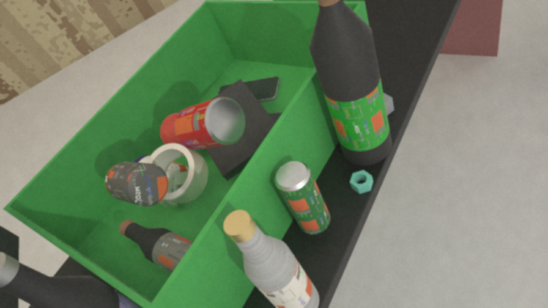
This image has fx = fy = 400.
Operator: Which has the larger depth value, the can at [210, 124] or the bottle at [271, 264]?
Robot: The can
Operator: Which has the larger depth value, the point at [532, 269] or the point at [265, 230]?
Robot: The point at [532, 269]
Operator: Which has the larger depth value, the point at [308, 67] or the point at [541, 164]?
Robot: The point at [541, 164]
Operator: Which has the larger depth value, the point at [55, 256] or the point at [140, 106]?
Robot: The point at [55, 256]
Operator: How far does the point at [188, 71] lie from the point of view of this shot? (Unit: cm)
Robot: 91.8 cm
